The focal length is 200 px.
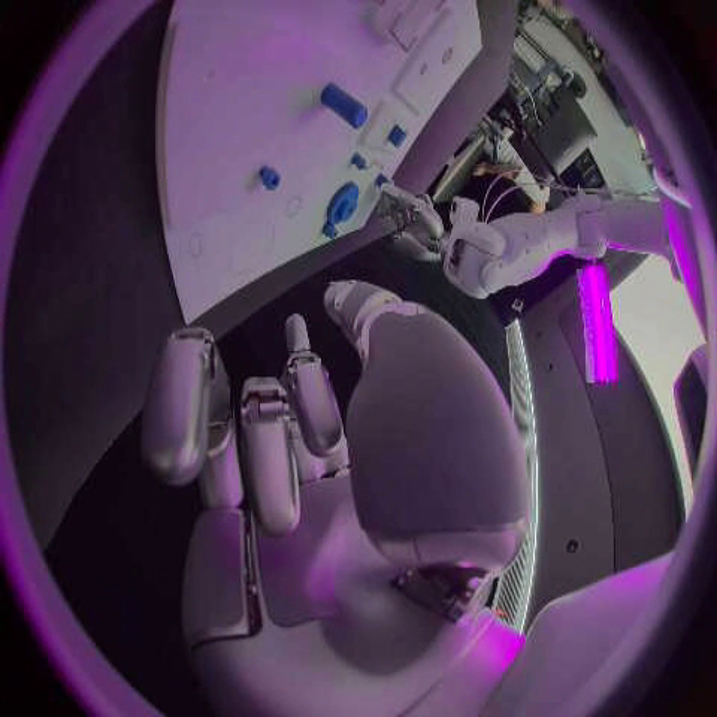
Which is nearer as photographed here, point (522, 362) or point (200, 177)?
point (200, 177)

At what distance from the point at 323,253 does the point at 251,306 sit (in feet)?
0.568

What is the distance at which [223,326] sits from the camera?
0.861ft

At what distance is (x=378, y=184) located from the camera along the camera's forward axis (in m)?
0.302

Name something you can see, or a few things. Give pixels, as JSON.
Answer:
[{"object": "empty palm", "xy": [321, 495]}]

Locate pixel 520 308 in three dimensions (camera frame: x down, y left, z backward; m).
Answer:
(-0.589, -2.503, -2.368)

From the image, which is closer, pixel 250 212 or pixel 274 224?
pixel 250 212

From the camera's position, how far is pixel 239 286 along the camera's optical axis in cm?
22.1

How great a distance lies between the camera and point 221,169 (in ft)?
0.313

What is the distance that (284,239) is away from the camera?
235mm

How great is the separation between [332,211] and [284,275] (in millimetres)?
122

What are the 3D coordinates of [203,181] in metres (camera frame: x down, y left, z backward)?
(-0.091, 0.095, -0.091)

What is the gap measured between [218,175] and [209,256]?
7.0 centimetres

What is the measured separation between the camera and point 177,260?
119 mm

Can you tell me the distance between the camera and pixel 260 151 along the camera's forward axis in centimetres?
10.9

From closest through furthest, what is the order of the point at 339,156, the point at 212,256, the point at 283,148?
the point at 283,148 → the point at 212,256 → the point at 339,156

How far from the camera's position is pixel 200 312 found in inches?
7.45

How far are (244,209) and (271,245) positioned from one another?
7.7cm
